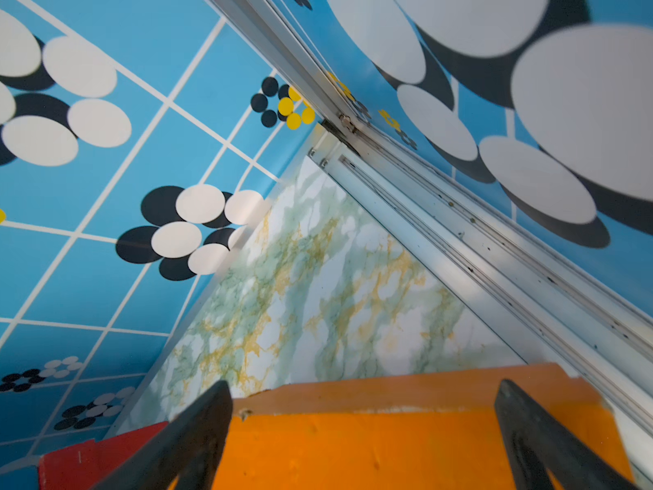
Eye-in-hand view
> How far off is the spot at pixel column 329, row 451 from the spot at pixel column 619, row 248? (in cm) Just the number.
19.1
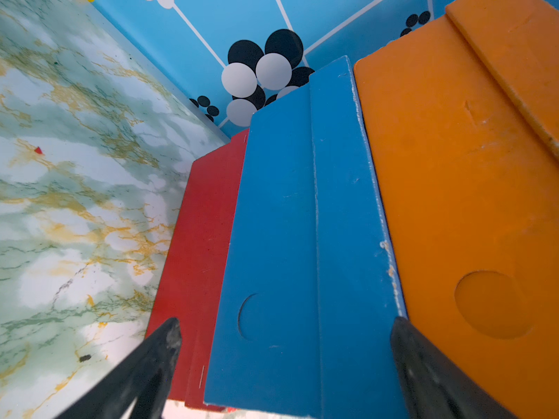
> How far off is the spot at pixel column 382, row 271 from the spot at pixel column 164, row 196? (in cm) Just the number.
26.0
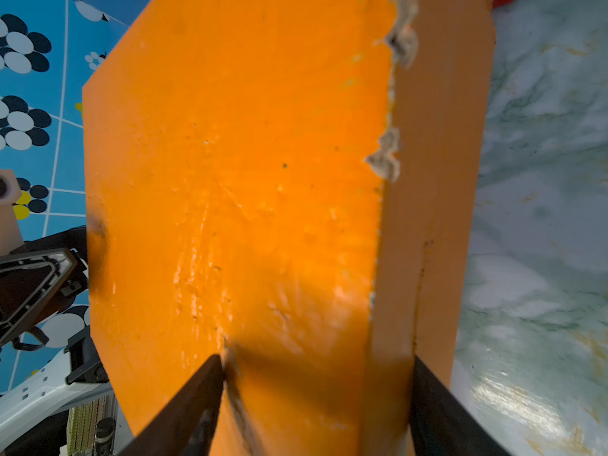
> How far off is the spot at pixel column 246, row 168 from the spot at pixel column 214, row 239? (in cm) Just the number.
3.2
